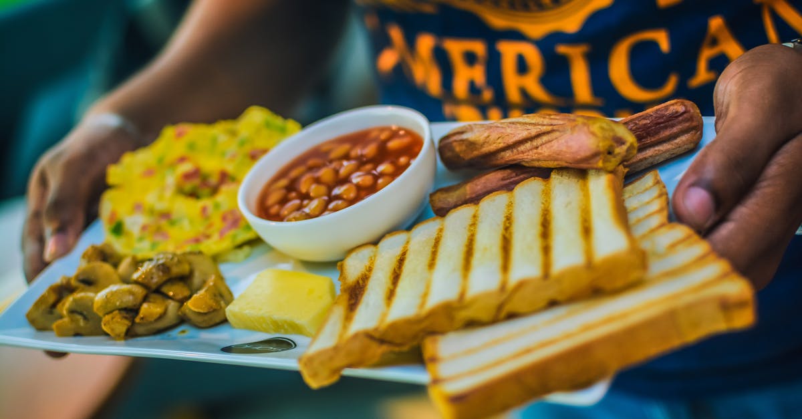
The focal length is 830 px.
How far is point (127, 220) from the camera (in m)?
0.370
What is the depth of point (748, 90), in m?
0.266
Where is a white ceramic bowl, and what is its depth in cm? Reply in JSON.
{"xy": [356, 215], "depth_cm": 30.3}
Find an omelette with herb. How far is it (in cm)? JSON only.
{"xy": [188, 186], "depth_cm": 37.6}
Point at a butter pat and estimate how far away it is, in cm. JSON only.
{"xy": [283, 303], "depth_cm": 29.2}
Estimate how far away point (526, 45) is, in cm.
36.9
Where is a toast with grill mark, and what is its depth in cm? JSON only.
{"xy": [480, 267], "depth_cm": 25.8}
